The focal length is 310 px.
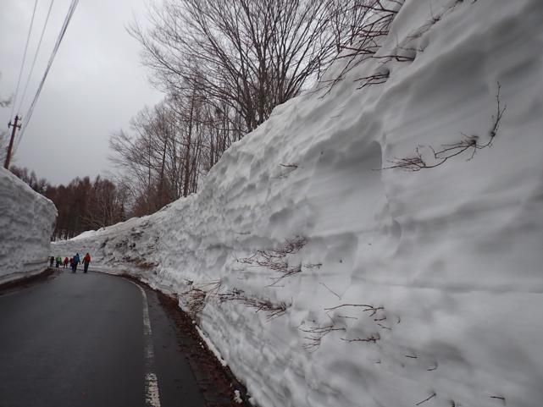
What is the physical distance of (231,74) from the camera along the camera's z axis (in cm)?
1087

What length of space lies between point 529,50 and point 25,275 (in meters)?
16.7

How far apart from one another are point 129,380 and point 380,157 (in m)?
3.98

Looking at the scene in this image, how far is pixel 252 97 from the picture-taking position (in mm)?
11251

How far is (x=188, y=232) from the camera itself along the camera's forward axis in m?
10.6

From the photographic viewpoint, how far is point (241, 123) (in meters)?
13.4

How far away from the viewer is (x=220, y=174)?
7.90m

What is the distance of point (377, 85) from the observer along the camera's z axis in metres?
2.77

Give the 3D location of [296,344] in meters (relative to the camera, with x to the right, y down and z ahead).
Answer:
(0.24, 1.38, 3.01)

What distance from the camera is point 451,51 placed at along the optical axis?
6.62 ft

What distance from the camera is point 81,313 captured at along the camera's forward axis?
7.34 meters

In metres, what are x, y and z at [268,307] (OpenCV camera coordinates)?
(-0.04, 1.29, 3.80)

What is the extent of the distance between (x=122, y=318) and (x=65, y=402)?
4.03 meters

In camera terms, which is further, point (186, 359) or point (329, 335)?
point (186, 359)

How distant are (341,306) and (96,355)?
161 inches

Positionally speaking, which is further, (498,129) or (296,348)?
(296,348)

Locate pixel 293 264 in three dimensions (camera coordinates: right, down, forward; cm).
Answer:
(26, 71, 358)

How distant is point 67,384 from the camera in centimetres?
364

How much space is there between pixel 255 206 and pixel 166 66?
27.1 ft

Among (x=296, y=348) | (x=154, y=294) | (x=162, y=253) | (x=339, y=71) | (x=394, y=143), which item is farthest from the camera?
(x=162, y=253)

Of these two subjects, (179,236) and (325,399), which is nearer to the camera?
(325,399)

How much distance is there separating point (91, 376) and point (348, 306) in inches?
139

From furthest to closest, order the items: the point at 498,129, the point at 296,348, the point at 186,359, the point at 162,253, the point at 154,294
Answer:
1. the point at 162,253
2. the point at 154,294
3. the point at 186,359
4. the point at 296,348
5. the point at 498,129
